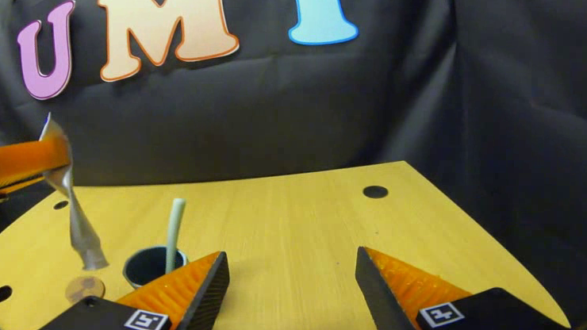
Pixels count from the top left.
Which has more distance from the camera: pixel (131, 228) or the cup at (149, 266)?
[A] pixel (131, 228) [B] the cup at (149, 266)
A
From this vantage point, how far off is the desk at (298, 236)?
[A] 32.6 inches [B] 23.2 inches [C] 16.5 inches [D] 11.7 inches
C
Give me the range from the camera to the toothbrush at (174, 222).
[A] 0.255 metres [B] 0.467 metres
A
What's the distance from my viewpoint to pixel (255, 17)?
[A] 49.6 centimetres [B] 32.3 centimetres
A
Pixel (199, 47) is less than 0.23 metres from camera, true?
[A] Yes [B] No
B
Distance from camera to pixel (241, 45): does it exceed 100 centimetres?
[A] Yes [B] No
B
